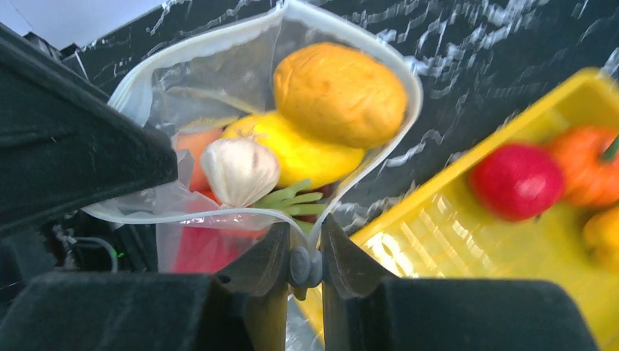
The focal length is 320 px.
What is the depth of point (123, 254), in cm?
36.1
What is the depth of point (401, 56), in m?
0.392
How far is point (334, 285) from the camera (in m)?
0.070
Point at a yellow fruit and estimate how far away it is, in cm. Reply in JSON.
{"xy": [306, 153], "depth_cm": 19.3}
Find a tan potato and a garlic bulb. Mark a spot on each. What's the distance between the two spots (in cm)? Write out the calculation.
Tan potato: at (339, 91), depth ≈ 17.6 cm
Garlic bulb: at (239, 170), depth ≈ 16.3 cm
Gap in the image plane ≈ 6.8 cm
Depth gap = 17.6 − 16.3 = 1.3 cm
Distance = √(gap in the image plane² + depth gap²) = √(6.8² + 1.3²) = 6.9 cm
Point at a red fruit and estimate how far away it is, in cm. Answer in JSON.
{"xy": [517, 180], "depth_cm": 28.4}
